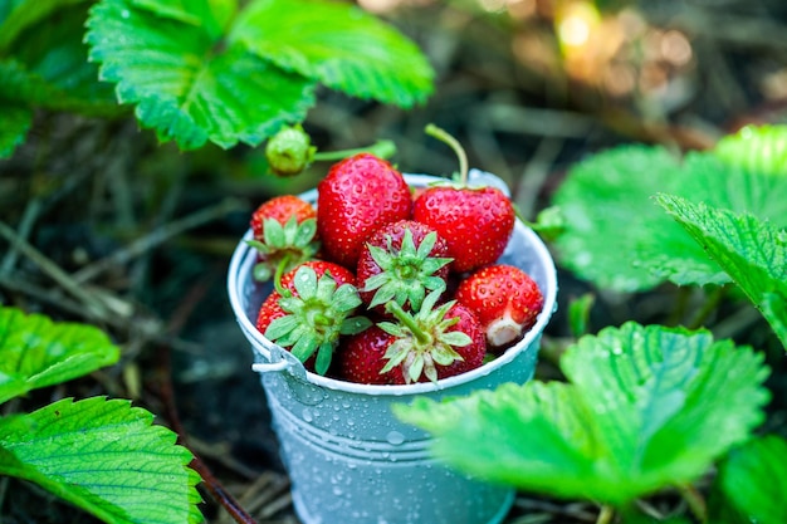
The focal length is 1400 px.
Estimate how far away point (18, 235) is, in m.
0.550
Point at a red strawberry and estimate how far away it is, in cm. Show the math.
Position in the image: (467, 218)
Opposite edges: (428, 127), (493, 262)
Size in the image = sqrt((493 - 428)^2 + (262 - 127)^2) = 150 px
True size ≈ 4.7 cm
Distance = focal length * true size / size in the image = 1400 * 4.7 / 150 = 43.9 cm
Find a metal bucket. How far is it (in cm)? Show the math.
Position in the image: (363, 424)
Opposite edges: (291, 476), (555, 295)
Size in the image = sqrt((555 - 291)^2 + (476 - 295)^2) = 320 px
True size ≈ 10.1 cm
Distance = focal length * true size / size in the image = 1400 * 10.1 / 320 = 44.2 cm
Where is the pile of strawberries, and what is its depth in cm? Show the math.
Position in the image: (390, 277)
Opposite edges: (259, 259), (541, 294)
Size in the image = sqrt((541 - 259)^2 + (294 - 259)^2) = 284 px
True size ≈ 8.7 cm
Distance = focal length * true size / size in the image = 1400 * 8.7 / 284 = 42.9 cm
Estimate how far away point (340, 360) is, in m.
0.431
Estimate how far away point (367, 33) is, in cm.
54.1
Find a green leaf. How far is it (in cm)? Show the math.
Position in the image: (607, 416)
Opposite edges: (434, 449), (763, 388)
Size in the image = sqrt((763 - 434)^2 + (449 - 388)^2) = 335 px
True size ≈ 8.7 cm
Distance = focal length * true size / size in the image = 1400 * 8.7 / 335 = 36.4 cm
